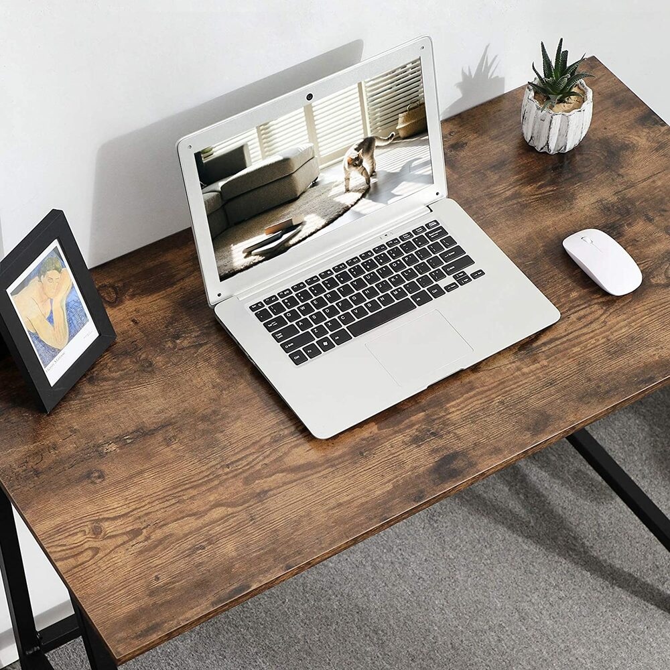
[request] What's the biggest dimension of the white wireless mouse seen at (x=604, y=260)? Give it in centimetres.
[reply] 10 centimetres end to end.
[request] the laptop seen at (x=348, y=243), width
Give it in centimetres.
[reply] I'd estimate 36 centimetres.
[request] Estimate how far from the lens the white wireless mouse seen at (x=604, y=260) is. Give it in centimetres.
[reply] The depth is 177 centimetres.
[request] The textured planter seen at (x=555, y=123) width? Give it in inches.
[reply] Around 4 inches across.
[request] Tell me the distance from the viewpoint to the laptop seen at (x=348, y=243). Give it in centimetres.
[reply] Maybe 180 centimetres.
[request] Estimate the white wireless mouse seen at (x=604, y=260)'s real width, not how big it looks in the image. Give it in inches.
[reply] Around 2 inches across.
